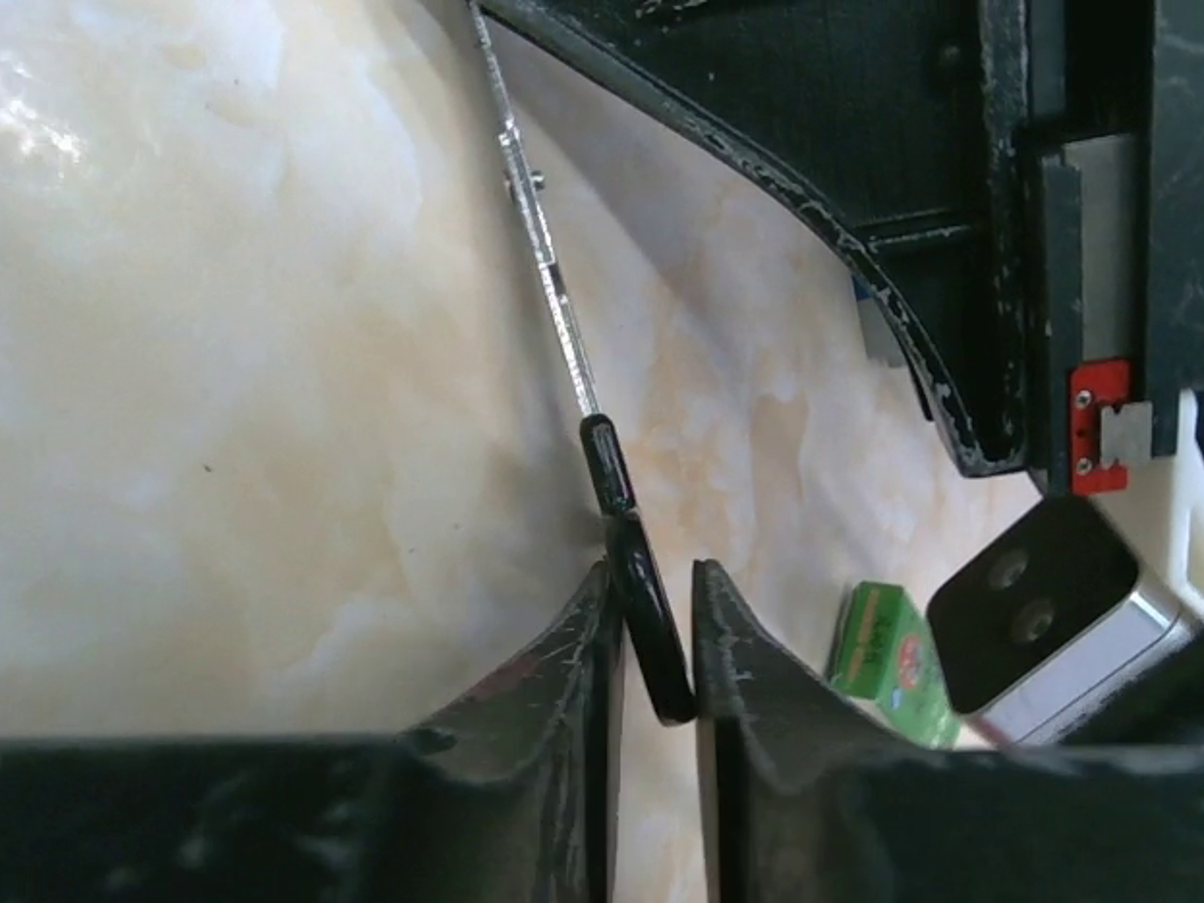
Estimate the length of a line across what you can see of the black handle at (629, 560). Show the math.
Physical size: about 5.5 cm
Endpoints: (585, 419), (681, 723)
Apparent size = sqrt((681 - 585)^2 + (723 - 419)^2) = 319 px
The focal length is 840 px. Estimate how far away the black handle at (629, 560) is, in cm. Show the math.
Depth = focal length * physical size / apparent size = 840 * 5.5 / 319 = 14.5 cm
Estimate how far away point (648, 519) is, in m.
0.174
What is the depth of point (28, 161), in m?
0.093
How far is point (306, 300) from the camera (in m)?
0.118
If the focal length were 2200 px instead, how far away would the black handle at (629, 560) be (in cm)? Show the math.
Depth = focal length * physical size / apparent size = 2200 * 5.5 / 319 = 37.9 cm
